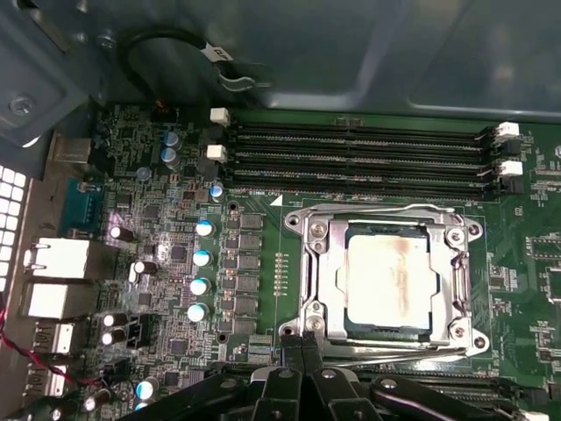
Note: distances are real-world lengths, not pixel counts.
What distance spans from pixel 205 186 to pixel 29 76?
8.8 cm

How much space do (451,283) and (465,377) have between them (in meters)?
0.04

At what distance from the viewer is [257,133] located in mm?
188

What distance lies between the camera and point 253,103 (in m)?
0.19

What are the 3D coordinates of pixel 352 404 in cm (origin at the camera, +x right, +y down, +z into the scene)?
(1.9, 4.9, 9.0)

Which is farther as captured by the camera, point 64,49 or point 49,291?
point 49,291

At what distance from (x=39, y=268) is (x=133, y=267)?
38mm

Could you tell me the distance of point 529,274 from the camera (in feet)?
0.58

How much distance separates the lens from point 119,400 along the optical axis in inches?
6.48

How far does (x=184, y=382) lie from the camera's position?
0.17 meters

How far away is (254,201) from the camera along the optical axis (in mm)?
184

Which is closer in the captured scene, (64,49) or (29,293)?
(64,49)

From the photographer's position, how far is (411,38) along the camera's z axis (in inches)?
5.41

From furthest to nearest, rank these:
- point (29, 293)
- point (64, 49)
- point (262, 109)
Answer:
point (262, 109), point (29, 293), point (64, 49)

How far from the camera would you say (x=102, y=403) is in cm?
16.0

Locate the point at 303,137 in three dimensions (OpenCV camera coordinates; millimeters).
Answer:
(13, -41, 187)

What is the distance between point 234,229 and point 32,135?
9.6cm

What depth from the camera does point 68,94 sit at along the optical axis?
0.442 ft

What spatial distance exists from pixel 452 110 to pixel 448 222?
2.42 inches

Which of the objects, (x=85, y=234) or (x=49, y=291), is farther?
(x=85, y=234)

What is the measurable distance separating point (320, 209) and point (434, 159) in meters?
0.07

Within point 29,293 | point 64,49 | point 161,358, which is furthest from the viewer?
point 161,358

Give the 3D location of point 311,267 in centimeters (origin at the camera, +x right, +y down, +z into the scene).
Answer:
(1.6, 2.6, 17.2)
